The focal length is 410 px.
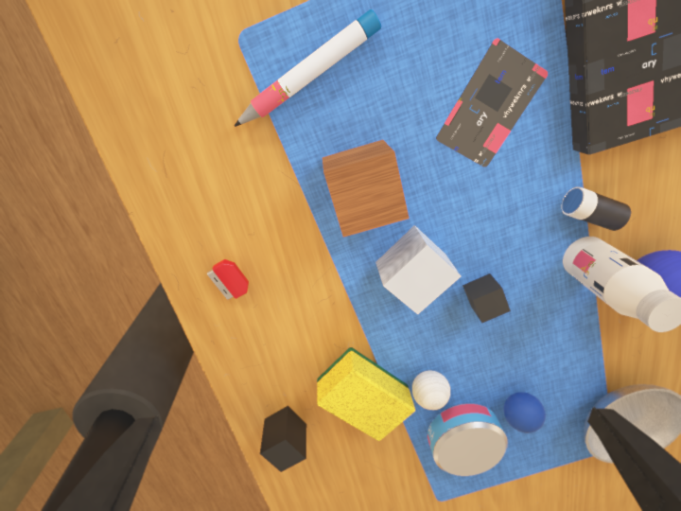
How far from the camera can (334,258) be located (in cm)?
38.3

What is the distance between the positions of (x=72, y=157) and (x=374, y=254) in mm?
1018

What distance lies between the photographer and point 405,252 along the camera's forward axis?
354 millimetres

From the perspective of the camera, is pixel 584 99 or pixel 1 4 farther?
pixel 1 4

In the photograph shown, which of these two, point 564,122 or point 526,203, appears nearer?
point 564,122

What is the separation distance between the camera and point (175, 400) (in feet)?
4.639

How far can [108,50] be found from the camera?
0.991 feet

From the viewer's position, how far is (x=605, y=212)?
35.2 cm

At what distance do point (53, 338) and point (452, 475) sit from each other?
1.288 m

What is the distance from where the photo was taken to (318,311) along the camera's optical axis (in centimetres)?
41.0

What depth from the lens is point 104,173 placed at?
107.4 centimetres

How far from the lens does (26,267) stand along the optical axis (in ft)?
3.843

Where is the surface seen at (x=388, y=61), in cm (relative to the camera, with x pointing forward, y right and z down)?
(31.5, 3.7, -15.0)

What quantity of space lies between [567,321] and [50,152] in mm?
1206

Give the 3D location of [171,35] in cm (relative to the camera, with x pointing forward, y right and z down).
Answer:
(30.1, -12.5, -16.2)

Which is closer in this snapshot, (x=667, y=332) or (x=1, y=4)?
(x=667, y=332)

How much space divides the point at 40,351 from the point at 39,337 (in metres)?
0.056

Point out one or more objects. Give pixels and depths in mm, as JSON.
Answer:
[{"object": "sponge", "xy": [364, 395], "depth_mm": 406}, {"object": "card", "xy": [491, 103], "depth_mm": 332}, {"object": "cube", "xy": [365, 187], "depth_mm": 301}, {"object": "marker", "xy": [312, 66], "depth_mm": 299}, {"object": "block", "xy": [416, 270], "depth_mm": 341}, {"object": "bottle", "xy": [623, 283], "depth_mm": 326}]
